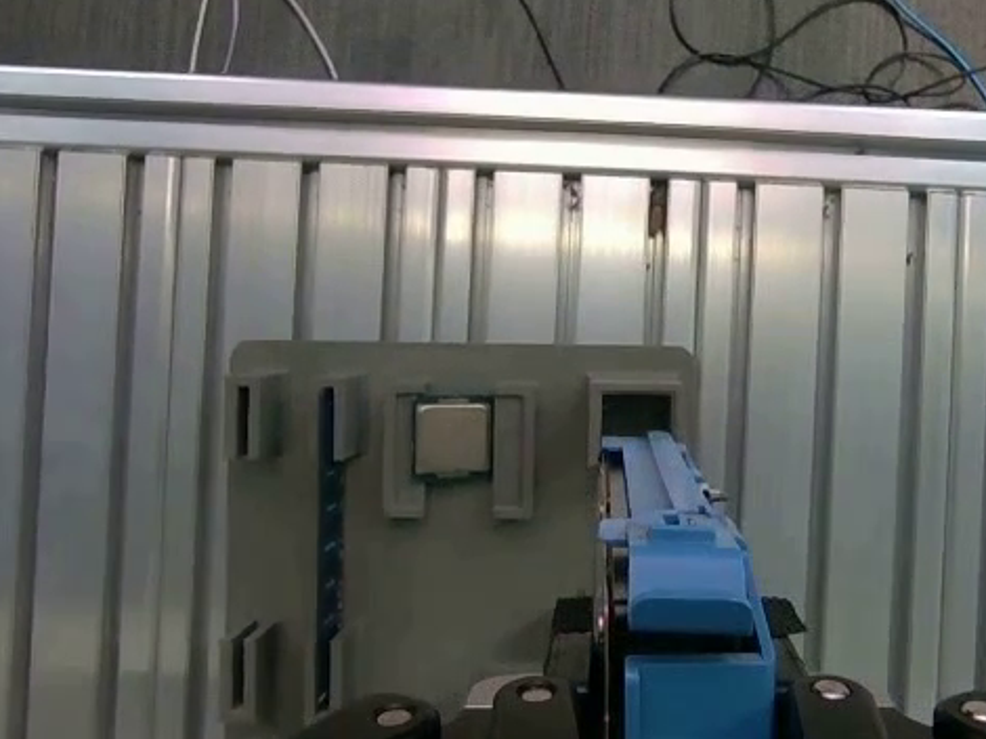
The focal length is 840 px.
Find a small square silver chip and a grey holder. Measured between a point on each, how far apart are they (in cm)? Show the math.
Small square silver chip: at (449, 433), depth ≈ 36.0 cm
Grey holder: at (303, 643), depth ≈ 36.5 cm
Gap in the image plane ≈ 11.5 cm
Depth gap = 36.5 - 36.0 = 0.5 cm
Straight-line distance = √(gap in the image plane² + depth gap²) = √(11.5² + 0.5²) = 11.5 cm
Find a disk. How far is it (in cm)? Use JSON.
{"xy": [682, 622], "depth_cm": 12.2}
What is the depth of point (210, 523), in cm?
37.8
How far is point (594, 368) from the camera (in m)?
0.371
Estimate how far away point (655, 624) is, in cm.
12.2
